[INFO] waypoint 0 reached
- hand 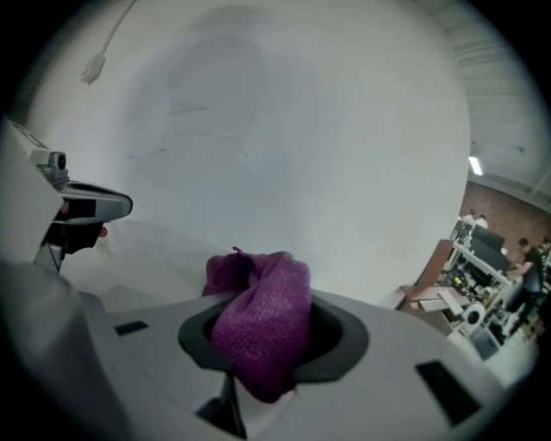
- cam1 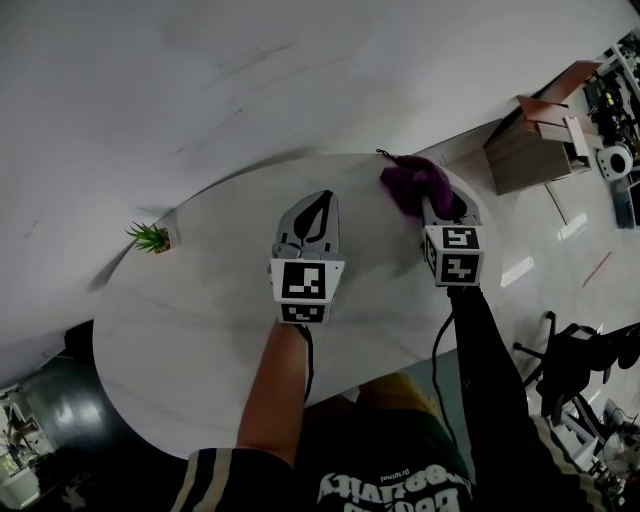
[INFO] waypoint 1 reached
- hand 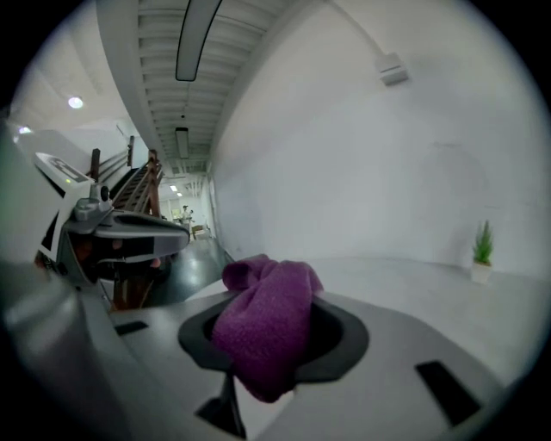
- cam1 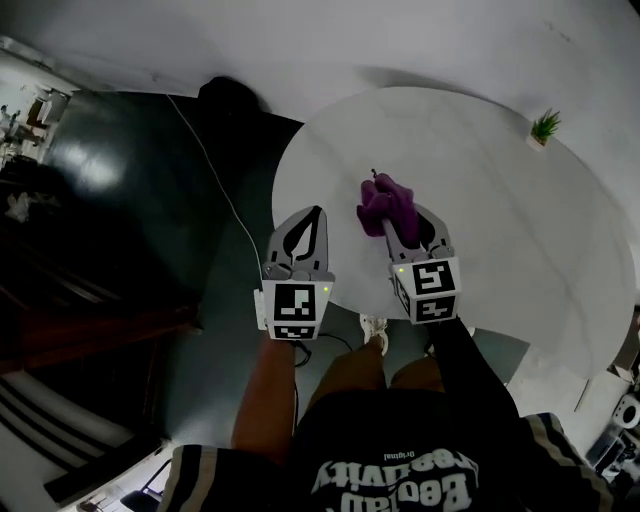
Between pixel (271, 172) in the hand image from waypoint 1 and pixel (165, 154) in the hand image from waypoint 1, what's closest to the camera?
Pixel (271, 172) in the hand image from waypoint 1 sits closer.
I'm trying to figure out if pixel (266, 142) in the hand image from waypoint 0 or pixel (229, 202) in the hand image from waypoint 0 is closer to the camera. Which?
Pixel (266, 142) in the hand image from waypoint 0.
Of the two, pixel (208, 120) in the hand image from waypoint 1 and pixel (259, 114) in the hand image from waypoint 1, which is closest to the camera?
Going with pixel (259, 114) in the hand image from waypoint 1.
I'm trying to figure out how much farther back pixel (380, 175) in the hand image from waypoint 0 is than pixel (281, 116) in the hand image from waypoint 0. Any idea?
2.5 inches behind.
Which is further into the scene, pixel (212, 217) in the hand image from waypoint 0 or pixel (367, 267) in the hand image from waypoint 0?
Pixel (367, 267) in the hand image from waypoint 0 is more distant.
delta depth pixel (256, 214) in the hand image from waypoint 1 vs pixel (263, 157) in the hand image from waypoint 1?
Pixel (256, 214) in the hand image from waypoint 1 is farther by 9.5 inches.
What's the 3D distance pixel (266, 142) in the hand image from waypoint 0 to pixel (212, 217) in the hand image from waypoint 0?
Straight line: 8.0 inches.
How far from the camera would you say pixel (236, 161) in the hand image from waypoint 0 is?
Roughly 9.7 inches from the viewpoint.
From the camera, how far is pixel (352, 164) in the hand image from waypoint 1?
About 15.2 inches.
